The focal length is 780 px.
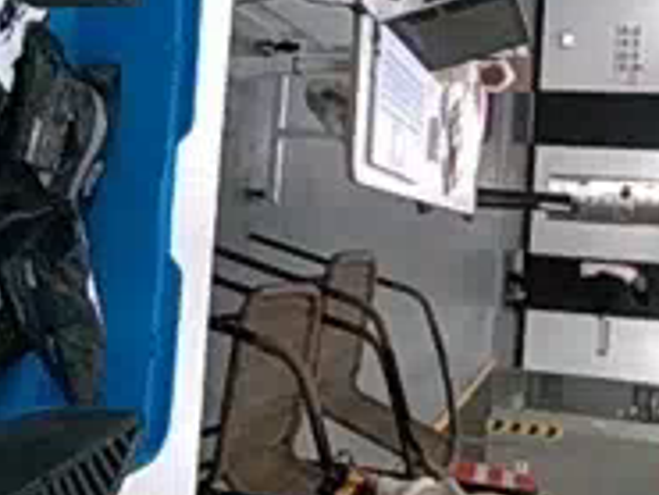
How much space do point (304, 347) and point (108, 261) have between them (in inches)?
54.83

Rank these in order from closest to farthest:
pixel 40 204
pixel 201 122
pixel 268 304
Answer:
pixel 40 204 → pixel 201 122 → pixel 268 304

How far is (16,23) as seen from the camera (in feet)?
1.312

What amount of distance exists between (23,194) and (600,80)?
312.87 inches

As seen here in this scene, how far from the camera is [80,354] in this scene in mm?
428

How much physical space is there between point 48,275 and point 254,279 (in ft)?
7.075

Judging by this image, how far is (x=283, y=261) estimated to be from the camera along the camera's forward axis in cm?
282.4

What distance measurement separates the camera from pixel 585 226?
26.299 ft

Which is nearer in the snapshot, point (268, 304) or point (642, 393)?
point (268, 304)

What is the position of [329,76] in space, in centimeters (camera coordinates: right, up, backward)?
(0.3, 37.8, -169.9)

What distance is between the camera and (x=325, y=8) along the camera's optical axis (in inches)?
125.88

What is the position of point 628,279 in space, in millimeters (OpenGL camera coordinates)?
(3187, -346, -7968)

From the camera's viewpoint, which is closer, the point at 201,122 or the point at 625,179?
the point at 201,122

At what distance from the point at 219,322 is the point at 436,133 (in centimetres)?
64.3

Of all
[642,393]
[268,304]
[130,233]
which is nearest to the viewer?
[130,233]

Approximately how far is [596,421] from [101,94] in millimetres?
7916

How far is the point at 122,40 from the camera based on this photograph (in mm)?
491

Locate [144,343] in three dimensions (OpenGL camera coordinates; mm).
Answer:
(-111, -58, -489)

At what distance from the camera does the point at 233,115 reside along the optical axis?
91.93 inches

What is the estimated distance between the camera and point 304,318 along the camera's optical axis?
1.828m

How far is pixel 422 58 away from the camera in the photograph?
1.483m

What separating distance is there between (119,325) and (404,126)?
1.043 metres

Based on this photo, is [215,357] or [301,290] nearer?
[301,290]
